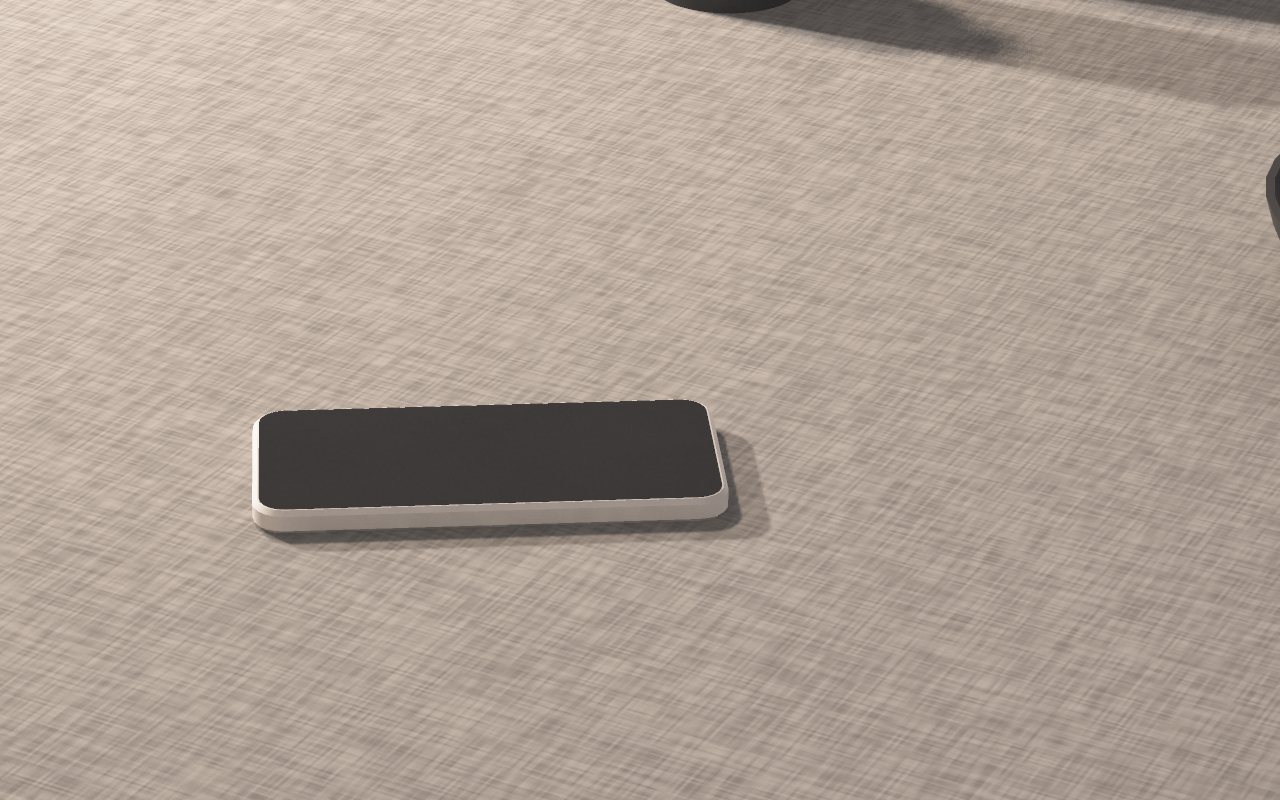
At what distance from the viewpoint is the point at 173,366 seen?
1351mm

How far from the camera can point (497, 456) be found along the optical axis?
1277 mm

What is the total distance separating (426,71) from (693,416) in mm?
328

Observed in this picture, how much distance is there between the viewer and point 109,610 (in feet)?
3.950

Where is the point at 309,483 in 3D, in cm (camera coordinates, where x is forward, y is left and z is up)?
(126.0, 10.2, -2.6)

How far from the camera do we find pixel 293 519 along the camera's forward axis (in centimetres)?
124.4

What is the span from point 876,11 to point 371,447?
0.443 metres

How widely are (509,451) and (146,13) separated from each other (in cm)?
42.8

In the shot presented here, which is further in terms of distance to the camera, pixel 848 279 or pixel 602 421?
pixel 848 279

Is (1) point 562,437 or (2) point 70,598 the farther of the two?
(1) point 562,437

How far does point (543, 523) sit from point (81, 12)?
47.5 cm

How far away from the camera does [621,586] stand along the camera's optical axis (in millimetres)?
1220

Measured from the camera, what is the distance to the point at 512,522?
49.23 inches

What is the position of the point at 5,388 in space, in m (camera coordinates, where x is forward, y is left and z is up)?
(1.335, 0.208, 0.004)

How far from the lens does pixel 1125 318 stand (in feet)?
4.563

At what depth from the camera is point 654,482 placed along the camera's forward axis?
1.262 meters

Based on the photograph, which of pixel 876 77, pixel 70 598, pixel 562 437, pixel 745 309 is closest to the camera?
pixel 70 598
